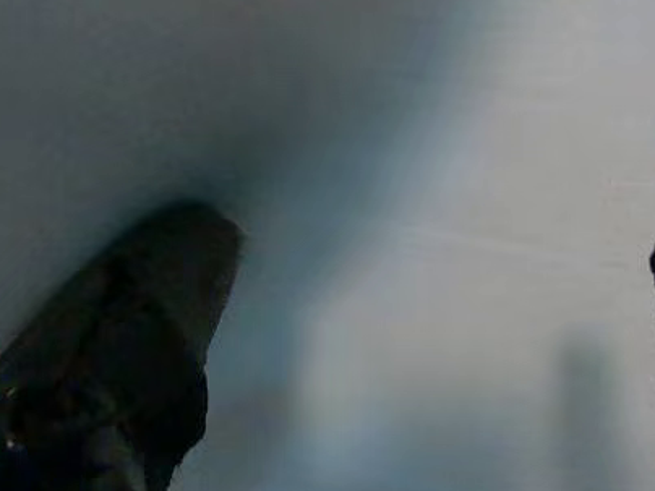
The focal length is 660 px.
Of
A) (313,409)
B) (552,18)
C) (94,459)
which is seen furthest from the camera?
(552,18)

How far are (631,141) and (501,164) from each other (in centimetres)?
4.4

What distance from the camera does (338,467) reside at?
159 mm

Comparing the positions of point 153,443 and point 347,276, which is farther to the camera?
point 347,276

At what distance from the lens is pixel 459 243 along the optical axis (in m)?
0.17

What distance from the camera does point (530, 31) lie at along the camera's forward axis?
0.20 m

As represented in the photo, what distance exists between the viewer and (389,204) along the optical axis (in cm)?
17.5

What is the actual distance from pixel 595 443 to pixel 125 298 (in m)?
0.13

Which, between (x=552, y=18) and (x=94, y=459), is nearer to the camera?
(x=94, y=459)

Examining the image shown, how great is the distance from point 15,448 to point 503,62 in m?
0.18

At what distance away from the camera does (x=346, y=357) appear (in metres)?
0.16

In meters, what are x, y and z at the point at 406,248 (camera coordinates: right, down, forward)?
(0.021, 0.001, 0.172)

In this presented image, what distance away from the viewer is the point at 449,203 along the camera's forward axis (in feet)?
0.58

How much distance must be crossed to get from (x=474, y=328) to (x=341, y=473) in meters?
0.05

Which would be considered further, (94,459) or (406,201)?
(406,201)

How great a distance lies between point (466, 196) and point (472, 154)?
0.01 m

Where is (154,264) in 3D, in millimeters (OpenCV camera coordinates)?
(-21, 2, 82)

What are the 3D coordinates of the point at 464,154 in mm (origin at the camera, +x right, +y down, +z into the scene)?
(40, -26, 185)

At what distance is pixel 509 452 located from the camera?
0.16 m

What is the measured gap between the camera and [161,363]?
7.5 cm

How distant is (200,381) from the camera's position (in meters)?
0.08

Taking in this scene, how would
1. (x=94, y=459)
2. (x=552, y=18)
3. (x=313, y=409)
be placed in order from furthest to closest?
1. (x=552, y=18)
2. (x=313, y=409)
3. (x=94, y=459)

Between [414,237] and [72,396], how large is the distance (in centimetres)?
12.0
